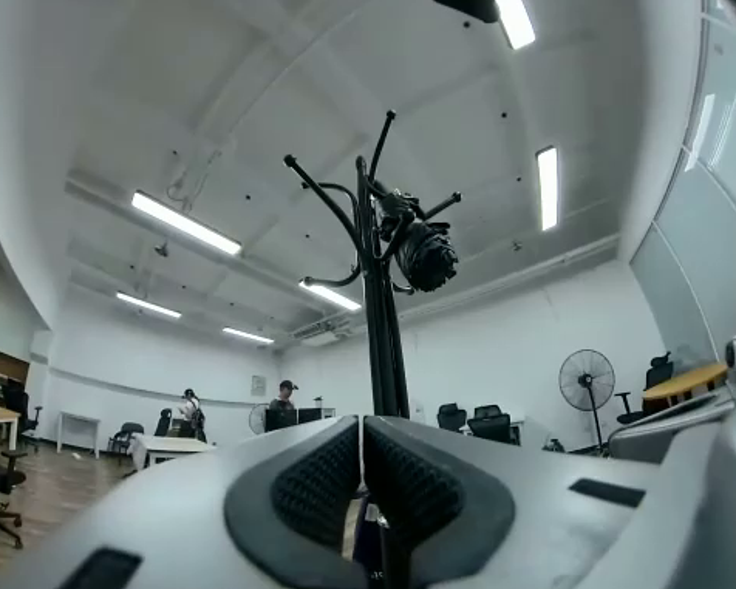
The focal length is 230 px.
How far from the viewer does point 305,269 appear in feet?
14.314

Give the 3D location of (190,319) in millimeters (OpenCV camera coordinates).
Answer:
(-4324, 581, 4848)

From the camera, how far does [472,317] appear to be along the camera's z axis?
408.5 centimetres

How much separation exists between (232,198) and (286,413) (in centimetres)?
306.8

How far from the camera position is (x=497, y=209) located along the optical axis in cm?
346.6

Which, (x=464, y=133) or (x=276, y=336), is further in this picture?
(x=276, y=336)

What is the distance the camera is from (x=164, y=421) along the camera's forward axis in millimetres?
2820

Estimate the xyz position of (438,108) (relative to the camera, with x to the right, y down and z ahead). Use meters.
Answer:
(0.795, -2.079, 2.181)

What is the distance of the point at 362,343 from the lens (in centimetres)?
534.1

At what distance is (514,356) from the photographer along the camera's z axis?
3.435 metres

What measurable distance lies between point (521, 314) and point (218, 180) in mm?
5028

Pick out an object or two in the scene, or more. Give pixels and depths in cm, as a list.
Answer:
- rack [381, 340]: 33.8 cm

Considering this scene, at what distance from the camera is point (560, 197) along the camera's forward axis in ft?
9.436

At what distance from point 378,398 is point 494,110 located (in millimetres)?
3279

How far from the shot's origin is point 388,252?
38.1 centimetres

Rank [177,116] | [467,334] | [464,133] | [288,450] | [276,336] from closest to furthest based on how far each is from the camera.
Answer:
[288,450], [177,116], [464,133], [467,334], [276,336]

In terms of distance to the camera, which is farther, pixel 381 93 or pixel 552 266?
pixel 552 266

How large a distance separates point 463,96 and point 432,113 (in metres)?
0.396
